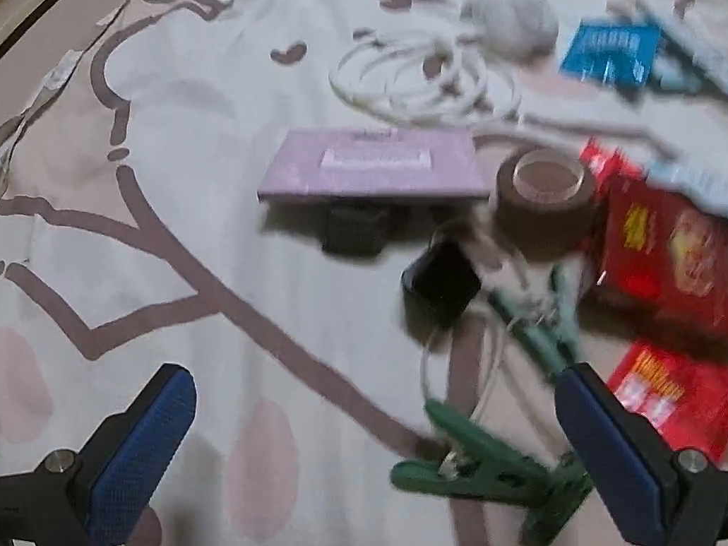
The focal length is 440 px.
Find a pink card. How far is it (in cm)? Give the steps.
Pixel: (373, 175)
Edges: (267, 165), (482, 165)
Size in the image = 482 - 267 = 215 px
True size ≈ 9.4 cm
Distance from the camera = focal length · true size / size in the image = 440 · 9.4 / 215 = 19.2 cm
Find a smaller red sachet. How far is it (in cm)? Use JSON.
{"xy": [683, 398], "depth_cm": 12.8}
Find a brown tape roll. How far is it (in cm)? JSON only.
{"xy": [546, 200], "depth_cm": 15.8}
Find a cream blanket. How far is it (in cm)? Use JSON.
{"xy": [178, 115], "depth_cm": 23.5}
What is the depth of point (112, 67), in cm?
25.7
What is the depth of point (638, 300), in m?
0.136
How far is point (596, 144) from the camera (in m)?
0.203
